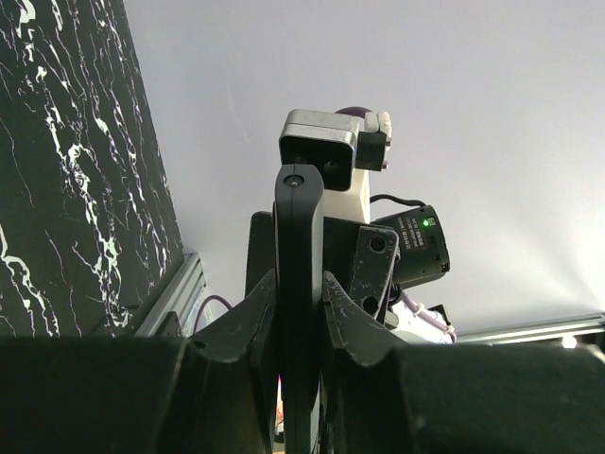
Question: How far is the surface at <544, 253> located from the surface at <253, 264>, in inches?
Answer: 32.6 in.

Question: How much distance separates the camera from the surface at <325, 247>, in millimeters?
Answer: 215 mm.

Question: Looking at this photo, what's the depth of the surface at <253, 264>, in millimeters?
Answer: 205 mm.

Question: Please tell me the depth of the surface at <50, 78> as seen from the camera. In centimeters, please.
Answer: 36.2 cm.

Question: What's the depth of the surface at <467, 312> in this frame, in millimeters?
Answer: 858 mm.

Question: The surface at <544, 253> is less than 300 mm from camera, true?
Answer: No.

